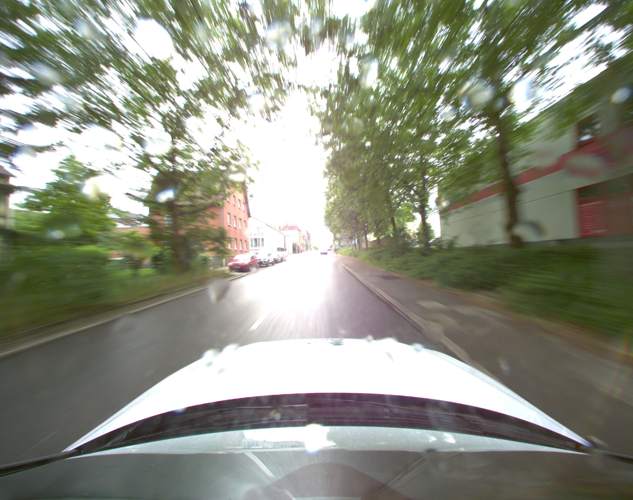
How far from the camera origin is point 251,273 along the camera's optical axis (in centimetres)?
1565

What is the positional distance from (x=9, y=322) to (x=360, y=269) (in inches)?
573

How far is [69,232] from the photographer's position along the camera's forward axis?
15.7 m

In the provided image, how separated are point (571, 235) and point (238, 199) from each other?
33332 mm

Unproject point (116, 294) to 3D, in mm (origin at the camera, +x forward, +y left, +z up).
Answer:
(5375, 4647, -1024)

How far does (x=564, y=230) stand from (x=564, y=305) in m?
12.9

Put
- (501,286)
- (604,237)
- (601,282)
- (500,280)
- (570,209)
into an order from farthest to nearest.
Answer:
1. (570,209)
2. (604,237)
3. (500,280)
4. (501,286)
5. (601,282)

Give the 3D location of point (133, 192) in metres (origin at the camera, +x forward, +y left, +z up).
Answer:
(12.15, 9.59, 2.82)

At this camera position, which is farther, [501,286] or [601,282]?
[501,286]

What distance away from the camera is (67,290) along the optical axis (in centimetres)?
572

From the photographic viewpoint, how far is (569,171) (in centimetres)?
1262

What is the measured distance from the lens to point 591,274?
14.9 ft

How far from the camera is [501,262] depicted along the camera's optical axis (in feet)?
23.3

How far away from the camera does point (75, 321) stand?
16.5 ft

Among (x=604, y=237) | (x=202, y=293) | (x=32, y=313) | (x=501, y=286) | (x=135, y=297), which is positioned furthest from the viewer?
(x=604, y=237)

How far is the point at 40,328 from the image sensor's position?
443cm

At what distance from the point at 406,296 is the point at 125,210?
1465cm

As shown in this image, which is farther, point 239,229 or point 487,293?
point 239,229

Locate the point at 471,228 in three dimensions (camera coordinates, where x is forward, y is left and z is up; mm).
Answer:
(21165, -13473, 1788)

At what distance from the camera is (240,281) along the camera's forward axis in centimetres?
1160

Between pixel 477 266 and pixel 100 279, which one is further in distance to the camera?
pixel 477 266

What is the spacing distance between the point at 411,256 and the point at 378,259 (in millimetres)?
5586

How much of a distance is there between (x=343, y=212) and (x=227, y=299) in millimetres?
15022
